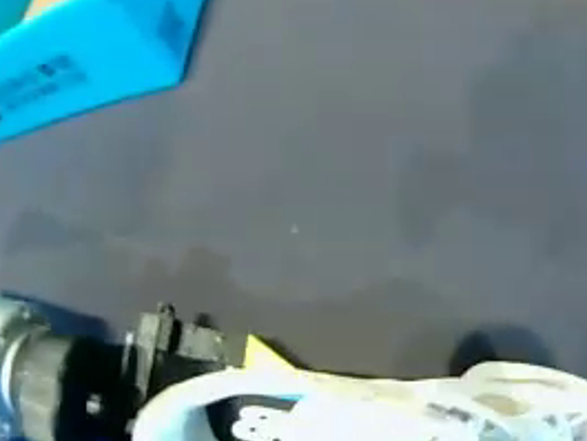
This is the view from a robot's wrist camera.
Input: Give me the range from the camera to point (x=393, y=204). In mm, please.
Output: 325 millimeters
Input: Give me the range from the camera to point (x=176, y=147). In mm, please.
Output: 404 millimeters
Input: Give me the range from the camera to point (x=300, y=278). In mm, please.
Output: 330 millimeters
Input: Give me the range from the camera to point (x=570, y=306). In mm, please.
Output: 265 millimeters
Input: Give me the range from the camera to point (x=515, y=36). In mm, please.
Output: 341 millimeters
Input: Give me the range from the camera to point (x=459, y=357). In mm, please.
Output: 279 millimeters
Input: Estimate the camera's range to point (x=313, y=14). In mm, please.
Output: 408 millimeters
